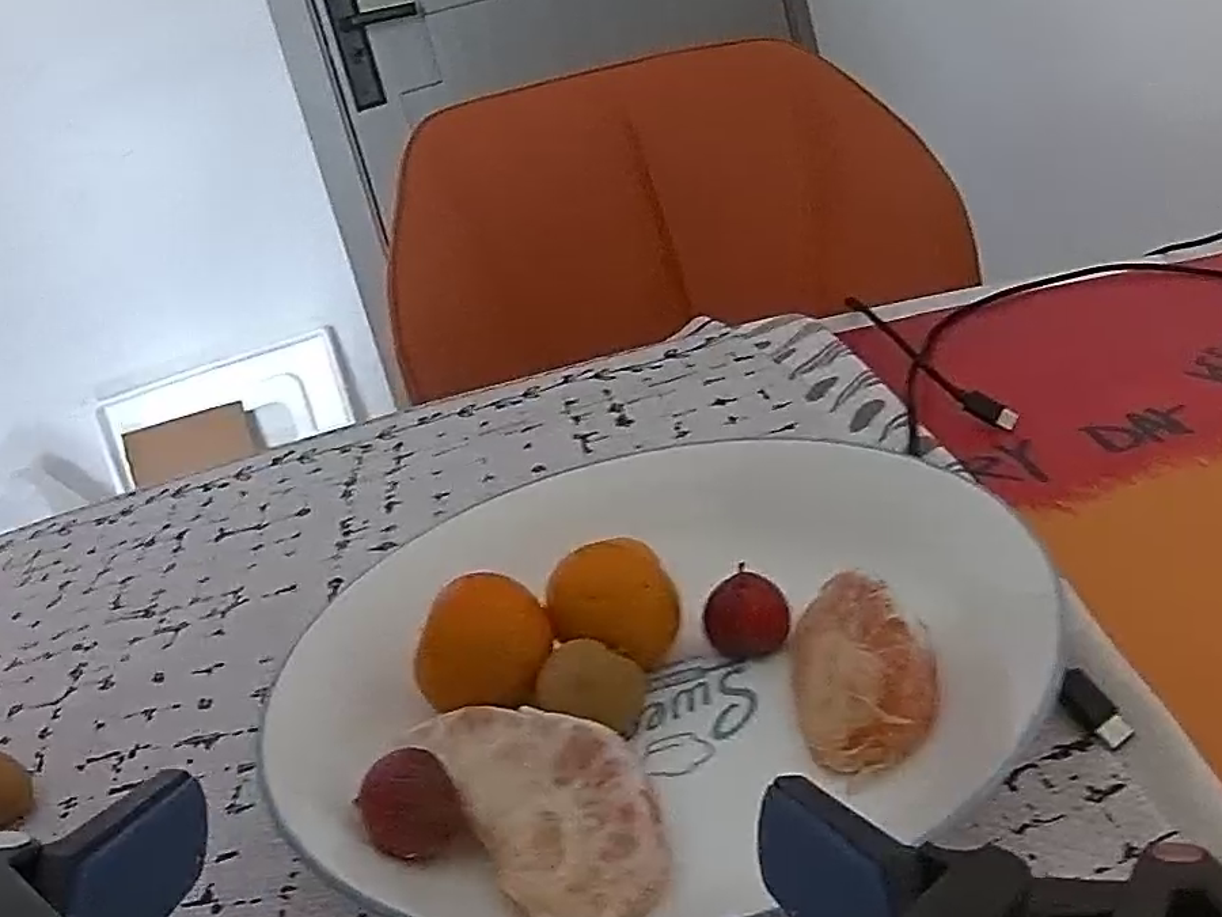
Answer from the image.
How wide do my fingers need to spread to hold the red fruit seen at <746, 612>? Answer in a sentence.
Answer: Side to side, the width of the red fruit seen at <746, 612> is about 2.5 cm.
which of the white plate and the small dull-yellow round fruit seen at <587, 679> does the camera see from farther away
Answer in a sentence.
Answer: In this photo, of the white plate and the small dull-yellow round fruit seen at <587, 679>, the more distant one is the white plate.
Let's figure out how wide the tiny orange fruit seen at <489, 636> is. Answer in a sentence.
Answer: The estimated width of the tiny orange fruit seen at <489, 636> is 3.4 cm.
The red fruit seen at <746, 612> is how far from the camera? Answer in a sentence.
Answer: The camera depth at the red fruit seen at <746, 612> is 27.7 cm.
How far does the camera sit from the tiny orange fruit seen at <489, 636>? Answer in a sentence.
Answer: Relative to the camera, the tiny orange fruit seen at <489, 636> sits at a depth of 27.1 cm.
